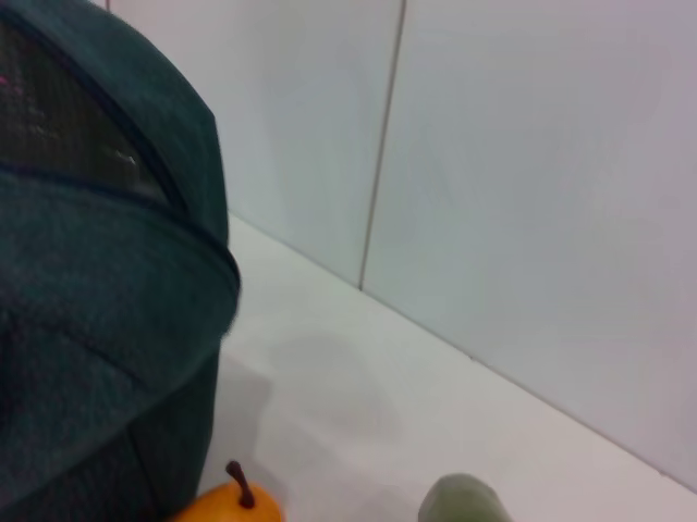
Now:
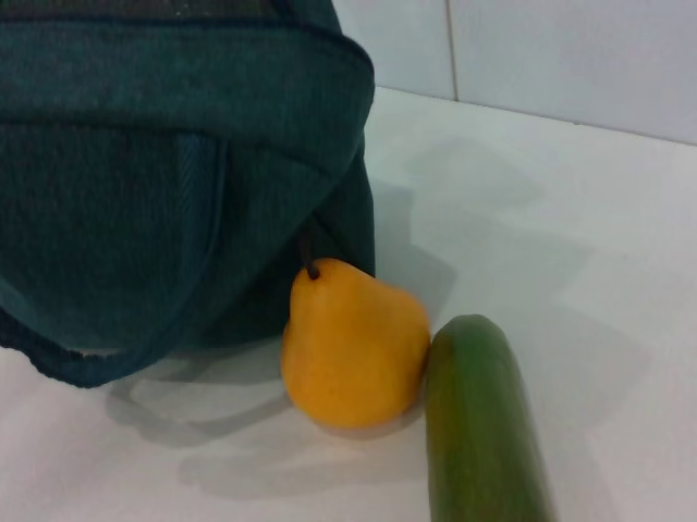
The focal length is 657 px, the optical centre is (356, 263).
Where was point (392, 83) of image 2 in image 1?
[298, 245]
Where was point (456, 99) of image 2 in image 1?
[360, 287]
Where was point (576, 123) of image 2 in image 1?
[468, 357]
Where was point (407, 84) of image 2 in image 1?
[313, 252]
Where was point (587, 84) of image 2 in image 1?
[489, 325]
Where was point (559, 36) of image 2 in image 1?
[473, 269]
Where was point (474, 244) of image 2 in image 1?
[322, 482]
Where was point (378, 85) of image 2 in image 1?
[283, 241]
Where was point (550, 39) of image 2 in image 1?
[464, 268]
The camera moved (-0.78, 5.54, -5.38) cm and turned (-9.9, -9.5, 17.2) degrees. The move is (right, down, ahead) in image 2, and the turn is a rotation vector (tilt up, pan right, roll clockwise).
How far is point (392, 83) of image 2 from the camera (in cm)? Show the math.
Match in image 1: (298, 245)
Lens distortion: small
With the camera's turn undone = (298, 245) rotated by (9.9, 9.5, -17.2) degrees = (386, 133)
Shift in y = 133 − 83 = 50 px
Pixels from centre = 133 − 263 = -130 px
Depth = (focal length × move down − pixels from centre × move ahead) / shift = (657 × 5.54 − (-130) × (-5.38)) / 50 = (3639.78 − 699.4) / 50 = 2940.38 / 50 = 58.8 cm
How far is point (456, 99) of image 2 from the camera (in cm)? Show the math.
Match in image 1: (360, 287)
Lens distortion: small
With the camera's turn undone = (360, 287) rotated by (9.9, 9.5, -17.2) degrees = (459, 155)
Shift in y = 155 − 99 = 56 px
Pixels from centre = 155 − 263 = -108 px
Depth = (focal length × move down − pixels from centre × move ahead) / shift = (657 × 5.54 − (-108) × (-5.38)) / 56 = (3639.78 − 581.04) / 56 = 3058.74 / 56 = 54.6 cm
